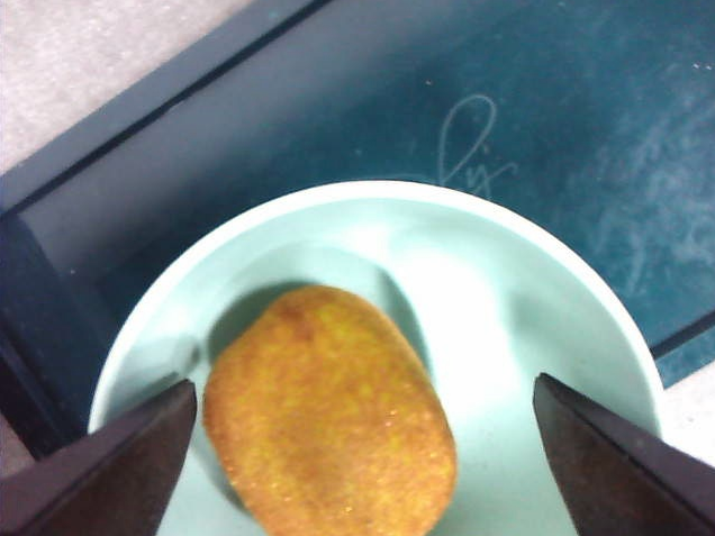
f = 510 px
Query: How much distance separates the camera from point (663, 426)? Report lengths in centimeters.
Result: ~10.2 centimetres
Query: How far away does point (204, 385) sit from the point where this was shot? Report lengths in centimeters.
Result: ~13.3 centimetres
Query: i need the depth for point (132, 111)
Report lengths in centimeters.
Result: ~16.3 centimetres
Query: In this picture, how far from the camera is point (494, 127)? Report lengths in centimeters.
Result: ~15.5 centimetres
Query: point (322, 391) further than 7 centimetres from cam
Result: Yes
